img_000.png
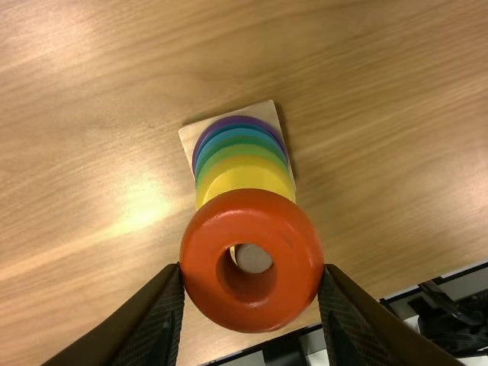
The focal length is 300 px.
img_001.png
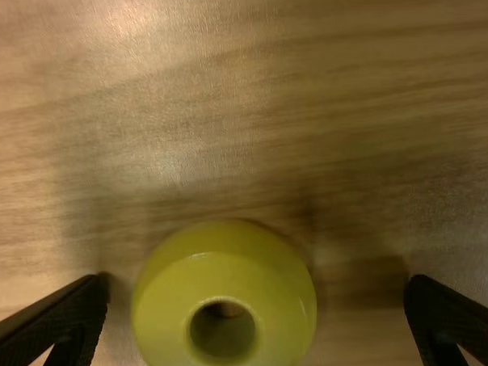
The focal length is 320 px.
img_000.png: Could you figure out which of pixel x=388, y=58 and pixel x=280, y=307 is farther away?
pixel x=388, y=58
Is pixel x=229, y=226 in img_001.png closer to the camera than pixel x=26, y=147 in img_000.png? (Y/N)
Y
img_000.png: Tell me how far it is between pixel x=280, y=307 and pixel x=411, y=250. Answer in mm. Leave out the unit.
280
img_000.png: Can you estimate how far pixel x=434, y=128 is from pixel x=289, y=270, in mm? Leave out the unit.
270
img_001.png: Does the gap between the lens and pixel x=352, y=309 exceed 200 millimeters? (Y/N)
N
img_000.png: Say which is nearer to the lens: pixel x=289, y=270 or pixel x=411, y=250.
pixel x=289, y=270
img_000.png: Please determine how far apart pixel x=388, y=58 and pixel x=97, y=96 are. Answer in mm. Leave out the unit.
258
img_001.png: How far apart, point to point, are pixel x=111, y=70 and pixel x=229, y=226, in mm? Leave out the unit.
49
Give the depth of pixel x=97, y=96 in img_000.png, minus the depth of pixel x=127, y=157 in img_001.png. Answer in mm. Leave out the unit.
171
